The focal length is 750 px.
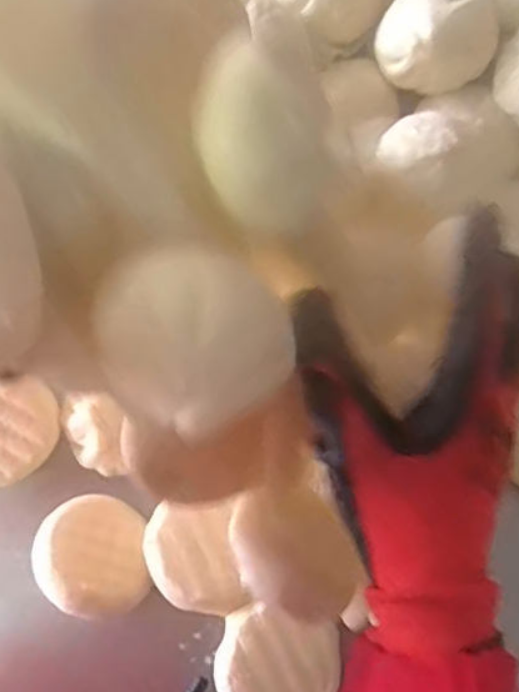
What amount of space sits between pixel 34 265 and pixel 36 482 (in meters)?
0.31

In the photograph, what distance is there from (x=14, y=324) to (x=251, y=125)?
0.352 feet

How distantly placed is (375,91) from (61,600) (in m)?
0.39

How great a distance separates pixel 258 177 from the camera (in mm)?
277

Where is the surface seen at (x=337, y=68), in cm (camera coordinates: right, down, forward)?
(5.4, -19.2, 52.2)

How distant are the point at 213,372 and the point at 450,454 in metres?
0.10

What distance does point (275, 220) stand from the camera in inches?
11.44

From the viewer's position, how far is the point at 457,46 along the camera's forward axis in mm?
488

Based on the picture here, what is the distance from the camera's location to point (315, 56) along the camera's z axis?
523 mm

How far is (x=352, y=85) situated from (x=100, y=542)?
34.5 cm

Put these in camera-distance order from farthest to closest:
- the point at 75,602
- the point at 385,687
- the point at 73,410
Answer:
1. the point at 73,410
2. the point at 75,602
3. the point at 385,687

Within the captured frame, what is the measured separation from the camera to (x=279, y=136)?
273 millimetres

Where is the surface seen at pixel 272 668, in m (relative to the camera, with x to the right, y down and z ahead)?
(0.007, 0.192, 0.435)

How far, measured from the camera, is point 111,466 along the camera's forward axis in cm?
49.2

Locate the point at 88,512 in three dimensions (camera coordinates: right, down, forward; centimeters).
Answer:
(-10.7, 10.5, 46.6)

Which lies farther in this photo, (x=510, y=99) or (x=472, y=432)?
(x=510, y=99)

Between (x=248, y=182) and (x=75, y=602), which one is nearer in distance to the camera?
(x=248, y=182)

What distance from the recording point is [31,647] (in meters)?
0.49

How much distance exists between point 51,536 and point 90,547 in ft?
0.08

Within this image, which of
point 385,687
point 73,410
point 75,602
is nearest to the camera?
point 385,687

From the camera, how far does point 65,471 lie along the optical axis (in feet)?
1.70

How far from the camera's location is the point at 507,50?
1.646 feet

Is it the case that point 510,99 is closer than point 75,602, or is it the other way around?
point 75,602
